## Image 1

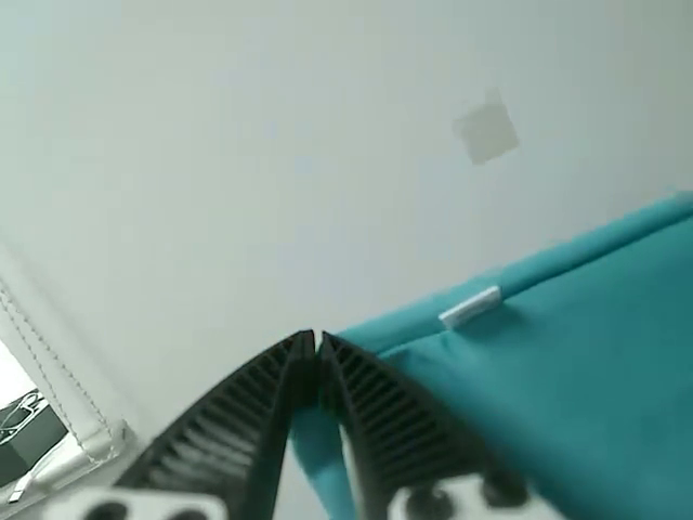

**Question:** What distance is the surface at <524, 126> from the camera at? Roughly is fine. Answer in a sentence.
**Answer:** The depth is 54 centimetres.

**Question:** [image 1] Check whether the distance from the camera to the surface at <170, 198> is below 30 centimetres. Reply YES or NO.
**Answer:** NO.

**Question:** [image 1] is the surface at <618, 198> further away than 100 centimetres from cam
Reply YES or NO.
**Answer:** NO.

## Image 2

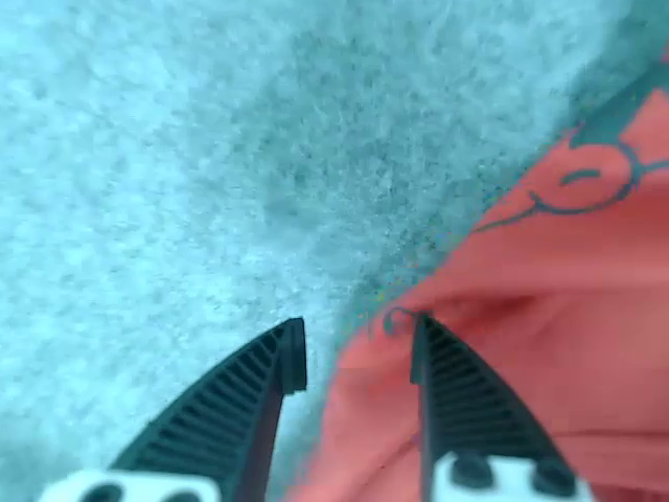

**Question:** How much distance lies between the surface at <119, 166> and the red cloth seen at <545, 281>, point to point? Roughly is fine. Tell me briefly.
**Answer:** roughly 15 centimetres

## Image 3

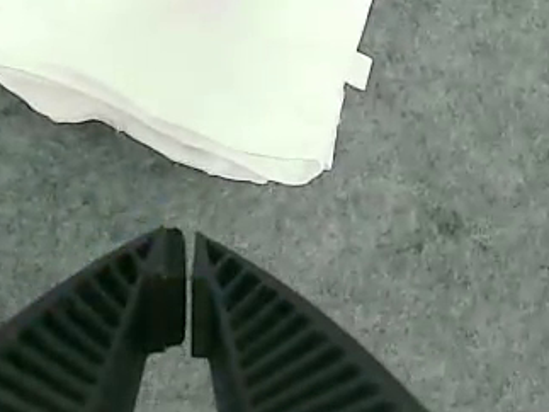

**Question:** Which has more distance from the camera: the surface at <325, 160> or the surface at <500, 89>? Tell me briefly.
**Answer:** Looks like the surface at <500, 89>.

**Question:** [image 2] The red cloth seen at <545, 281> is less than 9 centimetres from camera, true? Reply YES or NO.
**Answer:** NO.

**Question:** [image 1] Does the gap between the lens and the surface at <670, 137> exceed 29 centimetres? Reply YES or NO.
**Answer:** YES.

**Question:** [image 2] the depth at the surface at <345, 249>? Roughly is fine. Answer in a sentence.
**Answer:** It's 16 centimetres away.

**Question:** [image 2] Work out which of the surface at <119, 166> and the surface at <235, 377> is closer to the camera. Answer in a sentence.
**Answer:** The surface at <235, 377> is closest.

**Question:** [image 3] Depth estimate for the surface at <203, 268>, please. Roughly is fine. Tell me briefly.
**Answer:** 13 centimetres from the camera.

